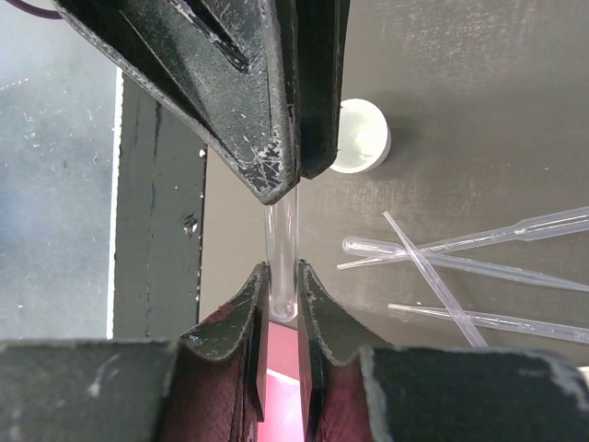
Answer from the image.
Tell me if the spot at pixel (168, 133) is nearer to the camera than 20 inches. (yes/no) yes
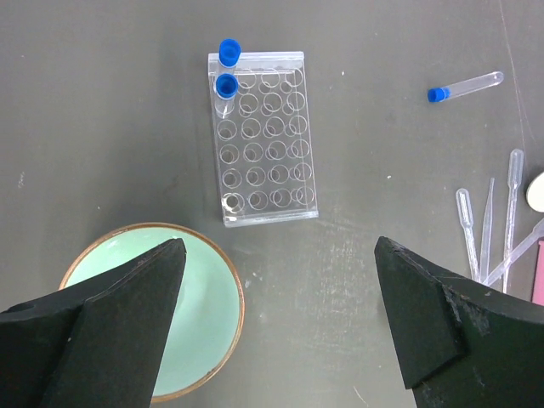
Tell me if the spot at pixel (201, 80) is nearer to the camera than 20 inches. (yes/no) yes
